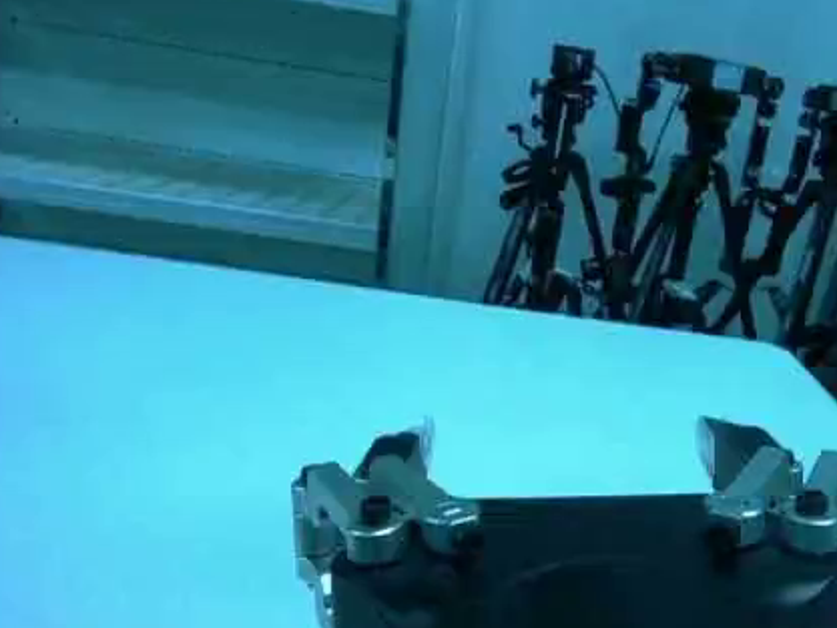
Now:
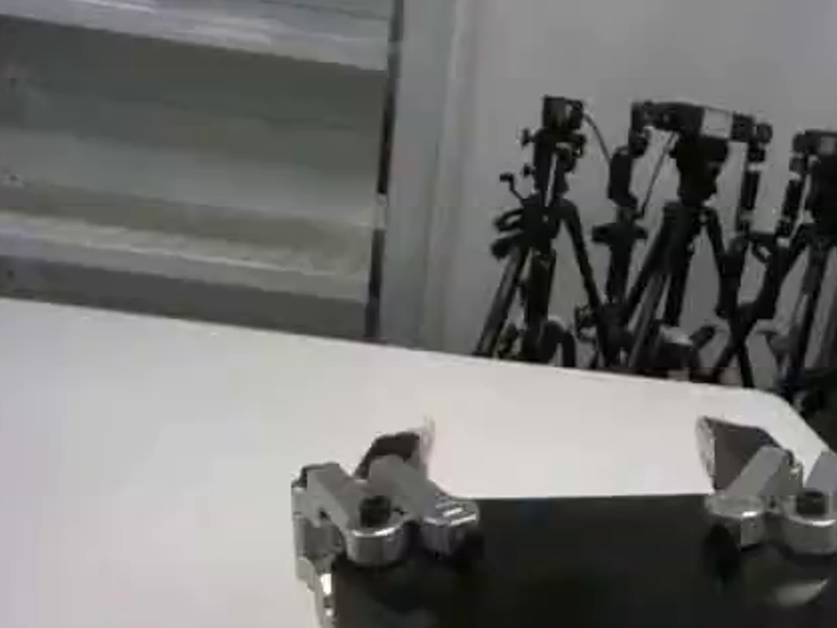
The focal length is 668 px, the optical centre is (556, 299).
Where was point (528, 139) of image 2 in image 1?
[537, 89]
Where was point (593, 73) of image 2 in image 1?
[602, 21]
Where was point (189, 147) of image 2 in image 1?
[193, 91]
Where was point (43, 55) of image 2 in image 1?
out of view
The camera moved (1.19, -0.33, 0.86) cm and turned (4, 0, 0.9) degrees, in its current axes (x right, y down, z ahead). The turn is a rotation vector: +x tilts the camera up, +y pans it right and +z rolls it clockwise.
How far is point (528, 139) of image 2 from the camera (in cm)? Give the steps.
Match in image 1: (537, 89)
Lens distortion: small
With the camera's turn undone = (537, 89) rotated by (-4, 0, -0.9) degrees = (534, 140)
Shift in x = 534 - 528 = 6 px, too small to triangulate
Estimated depth ≈ 120.7 cm
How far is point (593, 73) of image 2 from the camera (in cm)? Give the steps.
Match in image 1: (602, 21)
Lens distortion: small
With the camera's turn undone = (602, 21) rotated by (-4, 0, -0.9) degrees = (597, 74)
Shift in x = 597 - 593 = 4 px, too small to triangulate
Estimated depth ≈ 157.3 cm
